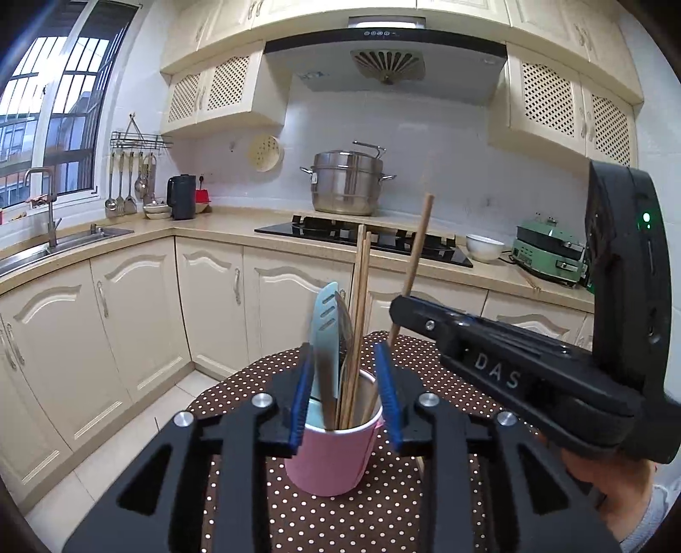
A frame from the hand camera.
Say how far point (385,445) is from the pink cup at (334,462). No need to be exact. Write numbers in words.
eleven centimetres
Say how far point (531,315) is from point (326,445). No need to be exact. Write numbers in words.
seventy-six centimetres
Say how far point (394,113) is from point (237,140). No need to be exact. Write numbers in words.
ninety-two centimetres
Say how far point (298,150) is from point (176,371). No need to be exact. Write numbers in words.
one hundred twenty-nine centimetres
